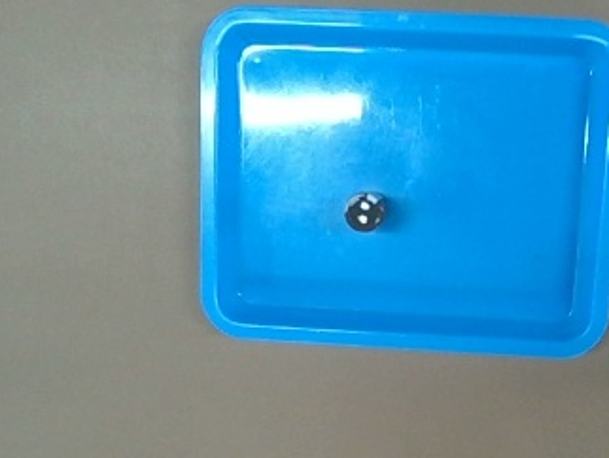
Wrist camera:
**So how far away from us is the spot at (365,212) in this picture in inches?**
22.3

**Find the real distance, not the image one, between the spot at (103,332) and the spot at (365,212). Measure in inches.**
10.4

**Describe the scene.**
A shallow blue tray lies on a plain grey-brown surface, with its right edge partly out of view. A small, round, dark object with white spots sits inside it, and a bright reflection shines on the upper left of the tray.

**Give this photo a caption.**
Small dark object in a blue tray

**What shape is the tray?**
Rectangular with rounded corners

